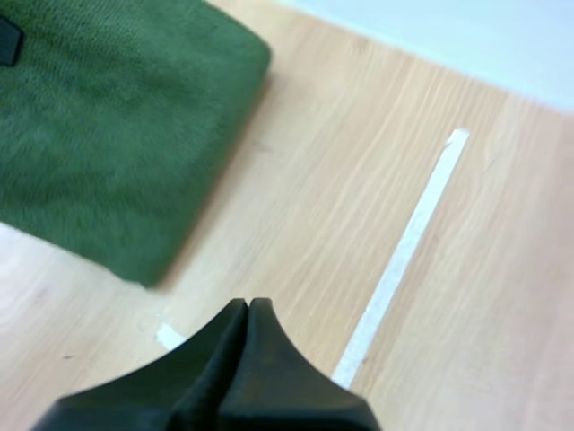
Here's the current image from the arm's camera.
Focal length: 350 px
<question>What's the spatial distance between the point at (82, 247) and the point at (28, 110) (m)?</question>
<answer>0.100</answer>
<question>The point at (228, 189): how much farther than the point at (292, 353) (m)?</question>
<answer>0.185</answer>
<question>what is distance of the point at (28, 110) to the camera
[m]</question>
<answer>0.235</answer>
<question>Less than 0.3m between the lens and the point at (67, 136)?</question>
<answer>yes</answer>
